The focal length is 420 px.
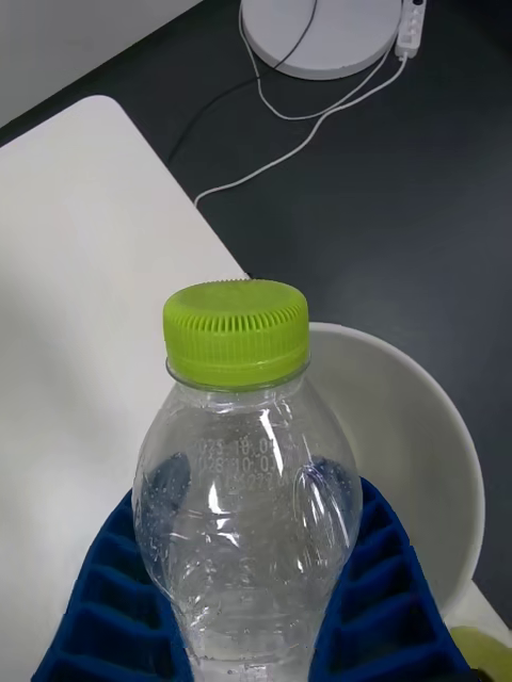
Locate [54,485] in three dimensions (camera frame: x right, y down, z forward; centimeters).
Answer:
(-22.7, 16.3, 48.0)

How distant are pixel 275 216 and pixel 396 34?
808 millimetres

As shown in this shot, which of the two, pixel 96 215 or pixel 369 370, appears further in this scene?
pixel 96 215

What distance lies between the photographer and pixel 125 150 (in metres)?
0.573

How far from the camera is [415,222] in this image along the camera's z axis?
4.355ft

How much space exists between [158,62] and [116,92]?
18.8cm

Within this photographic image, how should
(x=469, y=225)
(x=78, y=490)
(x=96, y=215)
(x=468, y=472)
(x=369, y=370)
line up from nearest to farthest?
(x=468, y=472)
(x=369, y=370)
(x=78, y=490)
(x=96, y=215)
(x=469, y=225)

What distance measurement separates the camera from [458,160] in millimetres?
1370

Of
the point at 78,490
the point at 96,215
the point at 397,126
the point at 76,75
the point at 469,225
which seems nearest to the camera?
the point at 78,490

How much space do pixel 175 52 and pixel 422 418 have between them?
1711 mm

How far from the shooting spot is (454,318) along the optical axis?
1254 mm

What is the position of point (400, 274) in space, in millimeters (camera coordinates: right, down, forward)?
(460, -217, 1292)

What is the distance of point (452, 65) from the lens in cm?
145.4

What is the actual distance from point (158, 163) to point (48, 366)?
30.4 cm

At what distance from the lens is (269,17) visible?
1473 mm

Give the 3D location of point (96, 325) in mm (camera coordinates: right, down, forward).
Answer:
(-192, -24, 520)

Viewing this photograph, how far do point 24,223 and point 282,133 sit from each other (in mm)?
1108

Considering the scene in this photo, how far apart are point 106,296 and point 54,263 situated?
8.5 centimetres

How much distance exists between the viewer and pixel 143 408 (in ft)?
1.625

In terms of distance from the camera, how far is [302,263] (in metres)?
1.311

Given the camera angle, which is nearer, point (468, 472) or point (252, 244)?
point (468, 472)

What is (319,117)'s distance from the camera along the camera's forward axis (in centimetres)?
142.6

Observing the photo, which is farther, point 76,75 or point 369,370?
point 76,75
